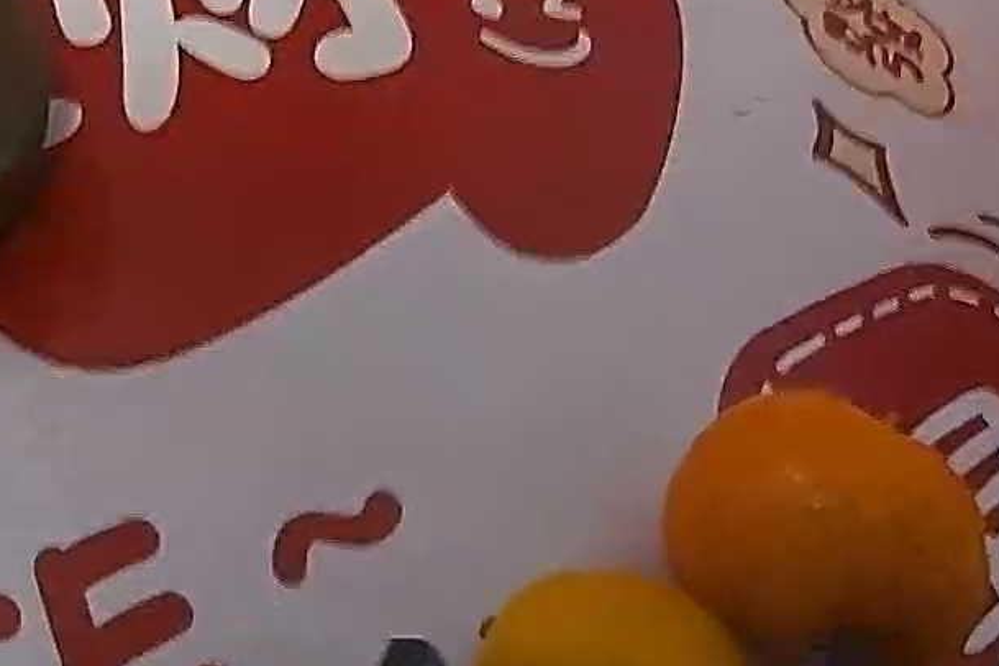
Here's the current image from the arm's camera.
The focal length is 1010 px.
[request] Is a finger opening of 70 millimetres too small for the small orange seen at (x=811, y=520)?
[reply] Nope
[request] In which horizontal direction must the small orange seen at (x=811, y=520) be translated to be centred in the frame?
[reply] Left
